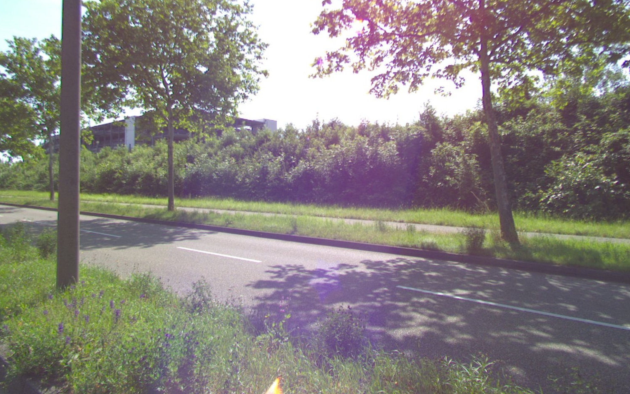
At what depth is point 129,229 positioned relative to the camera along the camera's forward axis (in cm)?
1456

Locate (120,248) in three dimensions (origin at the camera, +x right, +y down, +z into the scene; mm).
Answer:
(-4803, 1243, 10185)

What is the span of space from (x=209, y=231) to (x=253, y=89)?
9.63m

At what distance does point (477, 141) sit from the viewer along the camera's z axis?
23243mm

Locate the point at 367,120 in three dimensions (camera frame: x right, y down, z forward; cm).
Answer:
(381, -543, 3048)

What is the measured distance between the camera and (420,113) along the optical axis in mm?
28280

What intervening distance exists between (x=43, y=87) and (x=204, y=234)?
21711 mm

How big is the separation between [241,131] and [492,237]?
35360 millimetres

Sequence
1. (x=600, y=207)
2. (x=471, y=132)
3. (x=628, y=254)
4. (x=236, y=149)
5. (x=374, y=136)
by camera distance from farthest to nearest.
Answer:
(x=236, y=149)
(x=374, y=136)
(x=471, y=132)
(x=600, y=207)
(x=628, y=254)

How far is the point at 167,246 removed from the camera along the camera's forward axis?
10.7m

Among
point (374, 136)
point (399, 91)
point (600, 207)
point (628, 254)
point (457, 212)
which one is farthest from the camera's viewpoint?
point (374, 136)

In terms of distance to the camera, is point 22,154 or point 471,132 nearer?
point 471,132

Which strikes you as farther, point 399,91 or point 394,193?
point 394,193

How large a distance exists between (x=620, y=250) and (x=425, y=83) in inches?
283

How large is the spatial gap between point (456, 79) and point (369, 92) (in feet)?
10.2

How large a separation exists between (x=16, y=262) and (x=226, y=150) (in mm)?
36170

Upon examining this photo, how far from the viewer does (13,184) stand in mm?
68224

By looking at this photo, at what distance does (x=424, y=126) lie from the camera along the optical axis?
28.4 metres

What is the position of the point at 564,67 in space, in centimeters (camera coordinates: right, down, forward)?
(717, -364, 1221)

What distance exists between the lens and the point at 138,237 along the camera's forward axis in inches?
494

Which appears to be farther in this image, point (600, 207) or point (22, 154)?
point (22, 154)

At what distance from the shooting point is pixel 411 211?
20947 mm

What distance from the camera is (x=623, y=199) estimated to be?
59.2 feet
